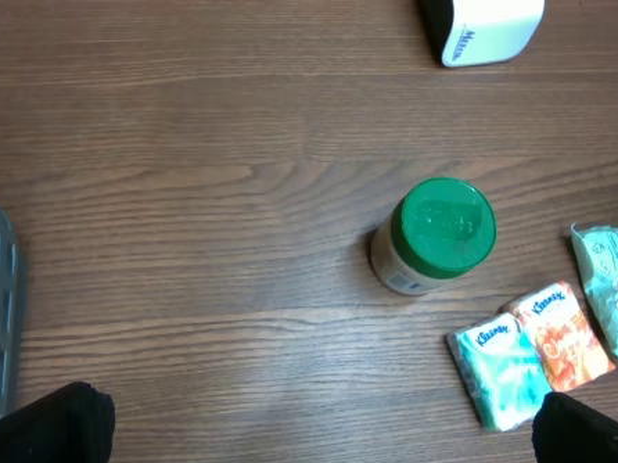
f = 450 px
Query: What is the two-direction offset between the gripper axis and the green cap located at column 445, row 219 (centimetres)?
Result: right by 8.1, then down by 3.8
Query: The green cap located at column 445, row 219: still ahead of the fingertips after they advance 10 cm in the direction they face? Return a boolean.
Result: true
